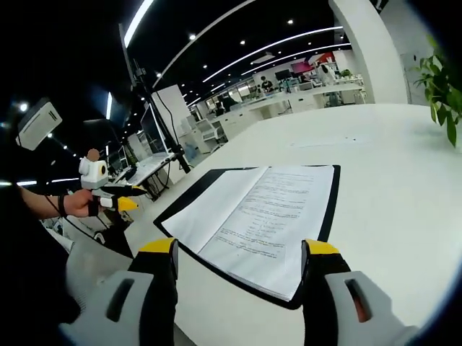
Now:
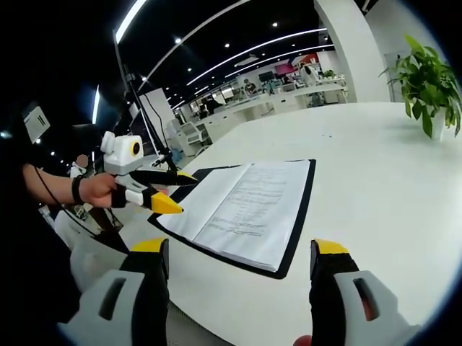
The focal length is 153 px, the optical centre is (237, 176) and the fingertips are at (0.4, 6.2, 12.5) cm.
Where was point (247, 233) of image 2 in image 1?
[260, 252]
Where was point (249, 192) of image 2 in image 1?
[265, 200]
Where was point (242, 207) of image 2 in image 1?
[256, 219]
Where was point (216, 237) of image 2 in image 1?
[224, 253]
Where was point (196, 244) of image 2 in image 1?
[202, 258]
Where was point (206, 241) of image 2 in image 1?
[212, 257]
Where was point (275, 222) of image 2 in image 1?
[293, 241]
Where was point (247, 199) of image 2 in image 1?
[263, 209]
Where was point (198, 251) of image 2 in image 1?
[204, 266]
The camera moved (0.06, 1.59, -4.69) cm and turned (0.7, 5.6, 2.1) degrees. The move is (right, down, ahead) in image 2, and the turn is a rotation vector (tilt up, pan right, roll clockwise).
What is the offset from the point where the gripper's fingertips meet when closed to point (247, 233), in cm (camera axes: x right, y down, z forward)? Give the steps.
Match in image 1: (260, 252)
Lens distortion: too large to triangulate
Depth by eye ≈ 25.6 cm
Right of the camera ≈ 1.9 cm
Down from the camera ≈ 10.1 cm
Offset = (right, down, depth) - fingertips = (1.9, 10.1, 25.6) - (0.4, 6.2, 12.5) = (1.5, 3.9, 13.1) cm
If I closed now, would that point be between the fingertips? no
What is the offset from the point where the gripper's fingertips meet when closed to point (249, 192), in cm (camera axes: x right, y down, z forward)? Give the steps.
Match in image 1: (265, 200)
Lens distortion: small
Corrected for the turn = (265, 200) rotated by (-0.7, -5.6, -2.1) degrees = (251, 201)
Disparity in y = 201 - 192 = 9 px, too small to triangulate
Depth by eye ≈ 36.4 cm
Right of the camera = (x - centre x) × depth / focal length = (249 - 237) × 36.4 / 153 = 2.9 cm
Down from the camera = (y - centre y) × depth / focal length = (192 - 176) × 36.4 / 153 = 3.8 cm
Offset = (right, down, depth) - fingertips = (2.9, 3.8, 36.4) - (0.4, 6.2, 12.5) = (2.5, -2.4, 23.9) cm
If I closed now, would that point be between the fingertips? no
